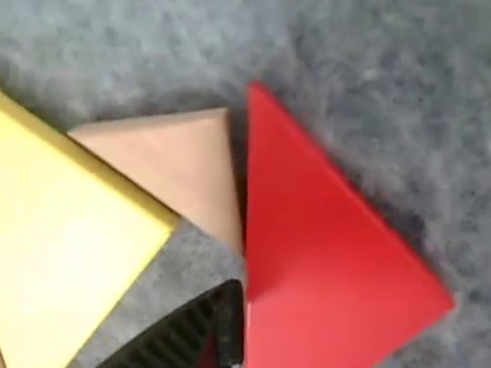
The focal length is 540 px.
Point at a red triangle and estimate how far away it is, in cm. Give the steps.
Position in the image: (319, 283)
Edges: (247, 266), (430, 268)
Apparent span = √((430 − 247)² + (268 − 266)²) = 183 px
True span ≈ 4.4 cm
Distance = focal length × true span / apparent span = 540 × 4.4 / 183 = 13.0 cm
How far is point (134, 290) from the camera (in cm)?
14.1
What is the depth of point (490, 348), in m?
0.145
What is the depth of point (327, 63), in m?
0.122
